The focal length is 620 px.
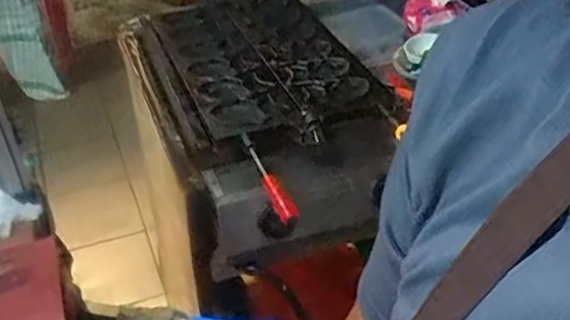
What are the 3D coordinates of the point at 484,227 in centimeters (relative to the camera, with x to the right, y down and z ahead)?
(7.5, 2.5, 23.6)

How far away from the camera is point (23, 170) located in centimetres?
102.5

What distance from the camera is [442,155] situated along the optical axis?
0.28 m

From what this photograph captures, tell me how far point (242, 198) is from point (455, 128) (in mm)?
716

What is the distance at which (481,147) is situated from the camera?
0.858ft

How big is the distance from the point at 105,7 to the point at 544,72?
7.790ft

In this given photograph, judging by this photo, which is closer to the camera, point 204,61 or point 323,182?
point 323,182

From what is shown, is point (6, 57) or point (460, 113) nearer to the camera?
point (460, 113)

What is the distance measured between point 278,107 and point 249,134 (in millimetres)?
87

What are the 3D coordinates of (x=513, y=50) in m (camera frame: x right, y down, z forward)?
(0.097, -0.047, 0.267)

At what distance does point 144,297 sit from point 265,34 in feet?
3.56

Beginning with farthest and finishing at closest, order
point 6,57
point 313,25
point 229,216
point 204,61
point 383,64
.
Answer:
point 383,64 > point 313,25 > point 204,61 > point 229,216 > point 6,57

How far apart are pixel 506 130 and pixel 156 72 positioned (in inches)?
47.58

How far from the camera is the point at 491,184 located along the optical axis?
0.823ft

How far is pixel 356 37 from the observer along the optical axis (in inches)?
57.36

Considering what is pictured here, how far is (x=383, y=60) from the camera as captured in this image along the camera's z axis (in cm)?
150.8

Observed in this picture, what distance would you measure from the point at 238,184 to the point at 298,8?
0.55m

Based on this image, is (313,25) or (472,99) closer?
(472,99)

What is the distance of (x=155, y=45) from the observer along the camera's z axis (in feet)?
4.48

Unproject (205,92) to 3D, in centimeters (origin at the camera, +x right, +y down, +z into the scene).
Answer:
(-14.1, -11.9, 109.8)

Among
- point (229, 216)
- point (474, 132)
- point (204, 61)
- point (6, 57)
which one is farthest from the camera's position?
point (204, 61)

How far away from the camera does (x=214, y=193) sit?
96.2 centimetres

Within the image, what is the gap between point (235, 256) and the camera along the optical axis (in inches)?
37.50
